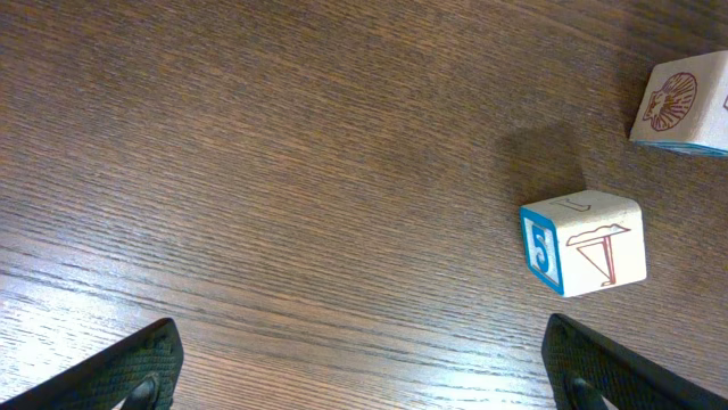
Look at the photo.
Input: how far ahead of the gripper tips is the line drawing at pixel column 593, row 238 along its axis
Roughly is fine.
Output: about 4 centimeters
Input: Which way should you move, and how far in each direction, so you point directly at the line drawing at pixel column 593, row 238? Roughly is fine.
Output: 8 centimeters to the right, 0 centimeters up
